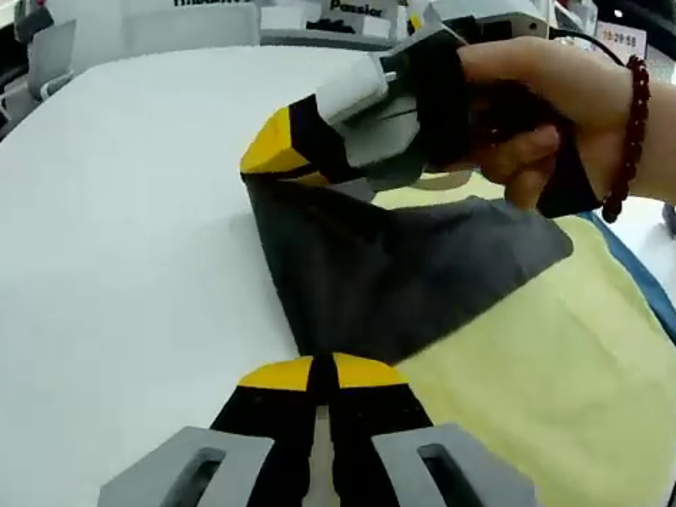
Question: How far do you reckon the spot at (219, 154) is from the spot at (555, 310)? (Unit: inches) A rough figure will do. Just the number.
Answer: 12

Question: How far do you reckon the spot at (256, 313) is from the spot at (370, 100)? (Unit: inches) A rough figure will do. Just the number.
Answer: 4

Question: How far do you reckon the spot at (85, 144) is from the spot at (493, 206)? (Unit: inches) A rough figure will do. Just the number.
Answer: 16

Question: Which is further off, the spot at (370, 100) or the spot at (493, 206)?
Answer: spot at (493, 206)

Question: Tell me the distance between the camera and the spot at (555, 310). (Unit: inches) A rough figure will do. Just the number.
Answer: 7

